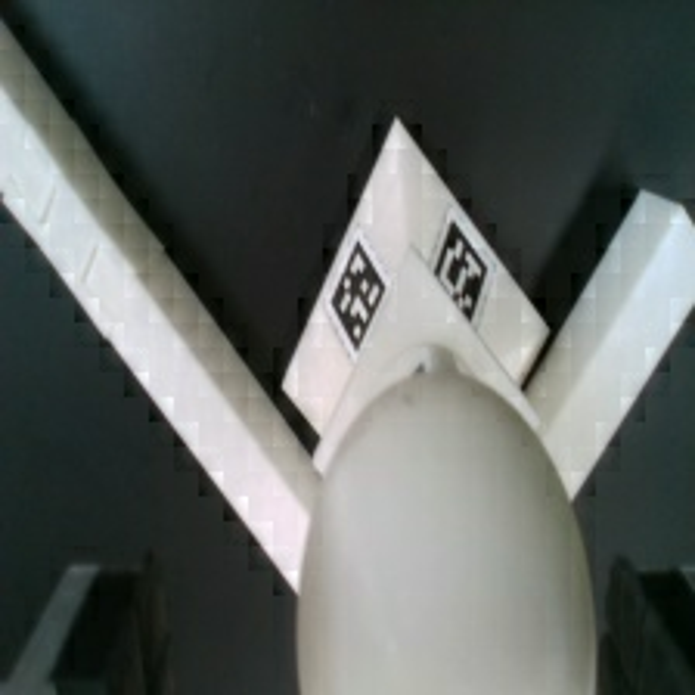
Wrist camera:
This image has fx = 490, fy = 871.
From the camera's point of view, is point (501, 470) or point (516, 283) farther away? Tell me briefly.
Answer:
My answer is point (516, 283).
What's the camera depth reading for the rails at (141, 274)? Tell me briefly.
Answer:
205 mm from the camera.
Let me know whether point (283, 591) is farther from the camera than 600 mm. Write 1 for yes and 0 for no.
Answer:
0
